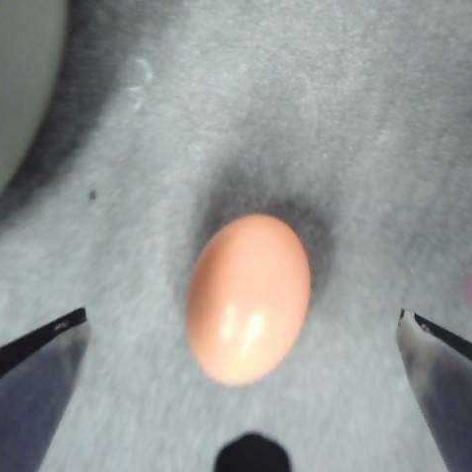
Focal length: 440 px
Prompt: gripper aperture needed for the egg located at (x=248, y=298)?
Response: Approximately 4.4 cm.

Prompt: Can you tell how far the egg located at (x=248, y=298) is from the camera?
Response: Close to 14.8 cm.

